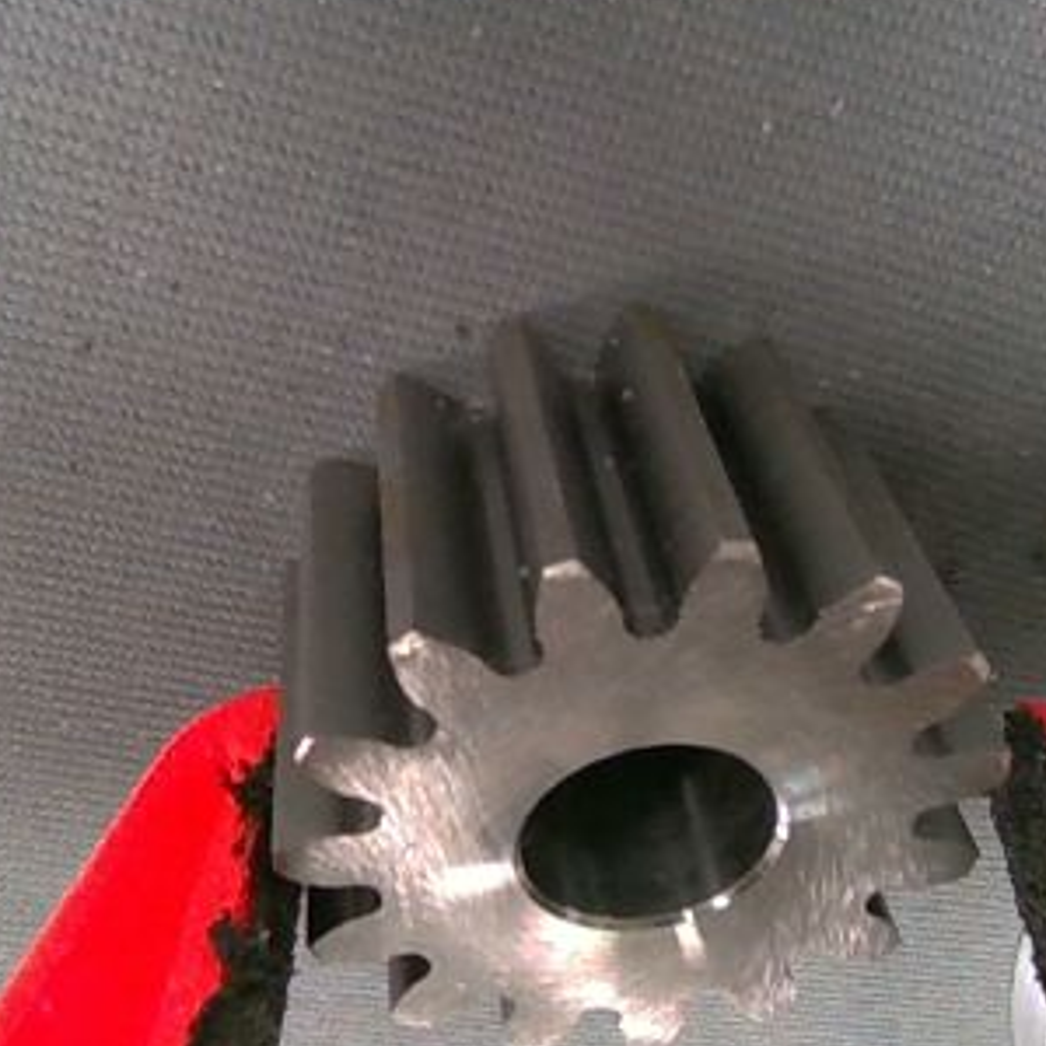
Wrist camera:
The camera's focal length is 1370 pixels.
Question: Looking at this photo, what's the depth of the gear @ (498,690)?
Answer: 7.1 centimeters

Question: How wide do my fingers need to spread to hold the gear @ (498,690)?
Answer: 4.0 centimeters

